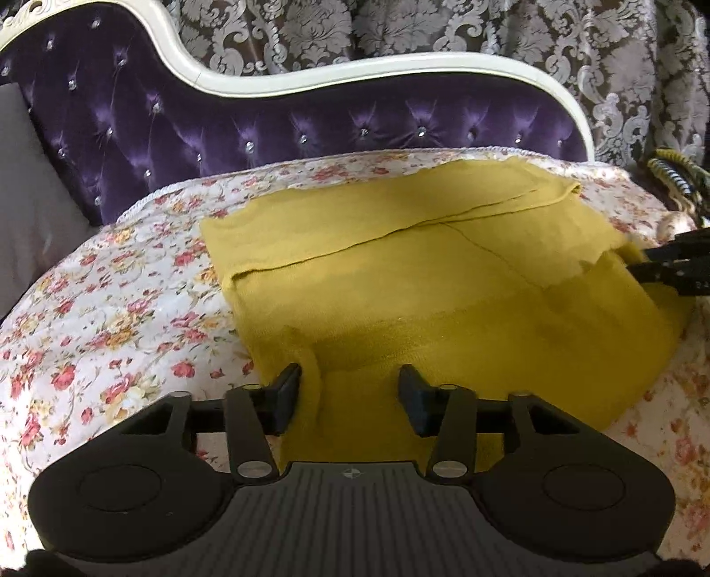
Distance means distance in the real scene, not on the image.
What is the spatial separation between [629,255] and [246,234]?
14.78 inches

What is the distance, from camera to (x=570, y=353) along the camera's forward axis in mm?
159

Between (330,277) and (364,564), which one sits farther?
(330,277)

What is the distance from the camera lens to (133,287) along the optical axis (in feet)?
0.838

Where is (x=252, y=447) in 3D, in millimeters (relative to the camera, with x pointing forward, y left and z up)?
(69, 23, -35)

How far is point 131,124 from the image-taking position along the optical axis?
16.24 inches

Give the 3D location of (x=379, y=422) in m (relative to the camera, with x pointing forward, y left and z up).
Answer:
(0.138, -0.013, -0.056)

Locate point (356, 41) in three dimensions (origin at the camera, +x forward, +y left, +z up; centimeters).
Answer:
(46.0, -1.1, 45.3)

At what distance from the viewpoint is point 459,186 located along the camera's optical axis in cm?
35.3

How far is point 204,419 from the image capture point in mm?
89

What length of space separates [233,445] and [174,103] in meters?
0.578

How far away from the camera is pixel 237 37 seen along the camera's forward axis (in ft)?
1.337

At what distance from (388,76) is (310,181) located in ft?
0.808

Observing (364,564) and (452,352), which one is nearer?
(364,564)

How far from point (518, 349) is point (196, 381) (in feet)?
0.587

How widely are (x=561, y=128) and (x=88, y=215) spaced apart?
88.5 cm

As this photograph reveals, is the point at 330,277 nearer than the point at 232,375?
No

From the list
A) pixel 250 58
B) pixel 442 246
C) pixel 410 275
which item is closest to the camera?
pixel 410 275

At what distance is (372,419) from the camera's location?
5.50 inches

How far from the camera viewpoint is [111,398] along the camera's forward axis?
0.152 meters

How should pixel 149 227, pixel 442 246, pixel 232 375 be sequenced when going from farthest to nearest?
pixel 149 227 → pixel 442 246 → pixel 232 375

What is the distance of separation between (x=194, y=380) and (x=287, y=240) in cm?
14.4

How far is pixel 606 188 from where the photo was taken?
1.369 ft
